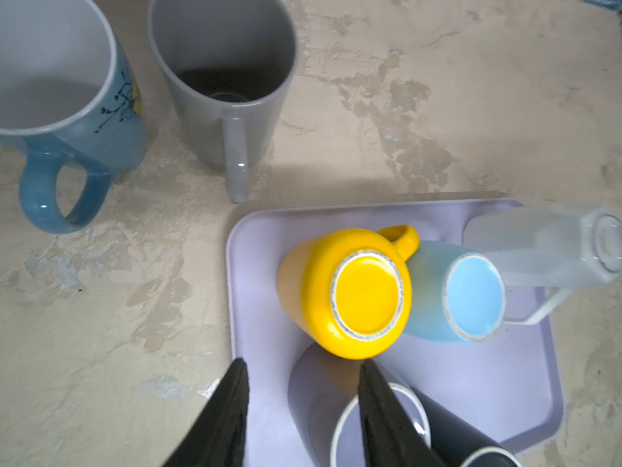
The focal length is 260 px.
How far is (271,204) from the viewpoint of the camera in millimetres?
256

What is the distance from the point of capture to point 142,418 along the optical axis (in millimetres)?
210

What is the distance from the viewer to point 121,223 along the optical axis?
218mm

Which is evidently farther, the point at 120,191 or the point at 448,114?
the point at 448,114

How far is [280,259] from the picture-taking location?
24.8 centimetres

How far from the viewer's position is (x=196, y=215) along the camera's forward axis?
0.235 m

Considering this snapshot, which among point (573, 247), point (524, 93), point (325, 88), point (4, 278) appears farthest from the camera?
point (524, 93)

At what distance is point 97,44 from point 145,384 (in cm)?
22.6

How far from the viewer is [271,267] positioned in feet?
0.806

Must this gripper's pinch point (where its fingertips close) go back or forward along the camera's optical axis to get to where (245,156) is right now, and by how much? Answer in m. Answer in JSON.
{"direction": "forward", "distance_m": 0.057}

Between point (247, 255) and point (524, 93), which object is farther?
point (524, 93)

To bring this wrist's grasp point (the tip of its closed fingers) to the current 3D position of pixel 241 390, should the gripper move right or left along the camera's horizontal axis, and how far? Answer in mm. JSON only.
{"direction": "left", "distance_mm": 22}

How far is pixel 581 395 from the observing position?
35.0 cm

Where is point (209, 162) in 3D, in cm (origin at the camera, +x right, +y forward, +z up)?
(-8.9, 22.7, 5.8)

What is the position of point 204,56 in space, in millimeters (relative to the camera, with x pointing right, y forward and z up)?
(-81, 197, 127)

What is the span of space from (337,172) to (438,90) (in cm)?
18.4

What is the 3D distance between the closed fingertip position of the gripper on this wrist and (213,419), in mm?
37

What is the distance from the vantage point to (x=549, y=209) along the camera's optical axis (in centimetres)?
24.3

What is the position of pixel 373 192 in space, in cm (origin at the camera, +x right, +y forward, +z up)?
(6.9, 28.8, 4.3)

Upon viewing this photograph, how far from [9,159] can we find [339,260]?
0.263m

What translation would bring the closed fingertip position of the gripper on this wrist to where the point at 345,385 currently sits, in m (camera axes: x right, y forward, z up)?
(0.024, 0.086, -0.048)

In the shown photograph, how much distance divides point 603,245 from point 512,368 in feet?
0.571

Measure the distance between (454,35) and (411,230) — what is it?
0.312 metres

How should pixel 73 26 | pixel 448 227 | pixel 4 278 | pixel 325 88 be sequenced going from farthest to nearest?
pixel 448 227 > pixel 325 88 > pixel 4 278 > pixel 73 26

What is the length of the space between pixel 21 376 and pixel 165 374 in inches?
3.70

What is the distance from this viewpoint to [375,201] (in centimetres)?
28.8
